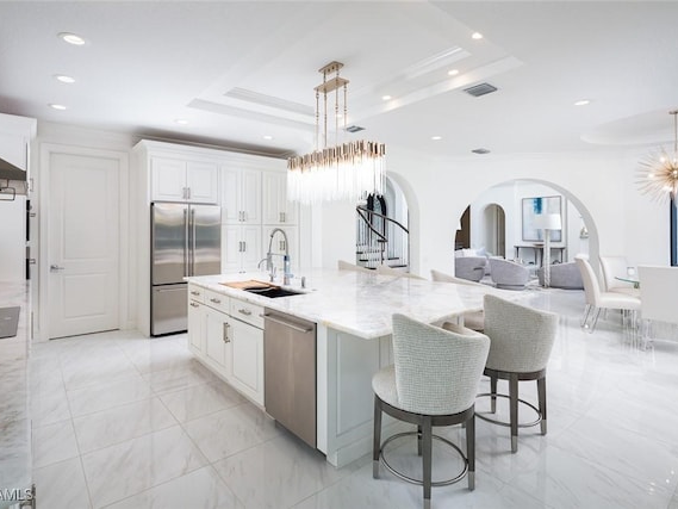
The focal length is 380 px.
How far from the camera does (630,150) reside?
20.5ft

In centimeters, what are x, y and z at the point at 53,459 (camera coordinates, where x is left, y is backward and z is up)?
(166, -220, -119)

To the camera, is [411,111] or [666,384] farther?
[411,111]

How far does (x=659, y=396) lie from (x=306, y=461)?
9.53 ft

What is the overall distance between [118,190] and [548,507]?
5474mm

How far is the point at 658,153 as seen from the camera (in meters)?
6.04

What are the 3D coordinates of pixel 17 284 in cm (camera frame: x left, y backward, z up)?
(296, -348, -27)

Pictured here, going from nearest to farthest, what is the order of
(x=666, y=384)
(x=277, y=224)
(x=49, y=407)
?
(x=49, y=407) < (x=666, y=384) < (x=277, y=224)

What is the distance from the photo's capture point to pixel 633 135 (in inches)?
231

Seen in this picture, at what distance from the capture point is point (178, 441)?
2.42 m

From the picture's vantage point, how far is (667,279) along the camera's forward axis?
4.10 metres

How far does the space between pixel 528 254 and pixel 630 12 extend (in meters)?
9.89

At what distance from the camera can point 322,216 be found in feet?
19.9

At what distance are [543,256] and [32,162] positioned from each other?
34.0 ft

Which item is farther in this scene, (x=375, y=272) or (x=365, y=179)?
(x=375, y=272)

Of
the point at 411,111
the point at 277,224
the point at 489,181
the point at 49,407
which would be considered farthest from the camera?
the point at 489,181

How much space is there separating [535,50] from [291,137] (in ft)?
10.4

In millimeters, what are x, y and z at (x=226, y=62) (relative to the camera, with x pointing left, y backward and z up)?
(859, -2934, 1471)

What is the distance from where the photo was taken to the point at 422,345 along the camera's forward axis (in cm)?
175

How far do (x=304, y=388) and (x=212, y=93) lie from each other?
9.59ft

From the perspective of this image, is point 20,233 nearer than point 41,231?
Yes

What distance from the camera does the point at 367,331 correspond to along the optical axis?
5.93 ft

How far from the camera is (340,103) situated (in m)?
4.26
